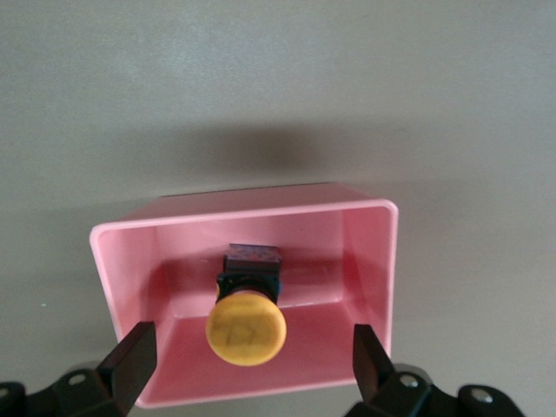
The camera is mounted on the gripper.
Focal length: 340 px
1. Sliding the camera sideways to centre the pink tray @ (159, 255), which way should it move, left or right?
(A) left (B) right
A
2. For someone looking through this camera's viewfinder, is the pink tray @ (159, 255) on their left or right?
(A) left (B) right
A
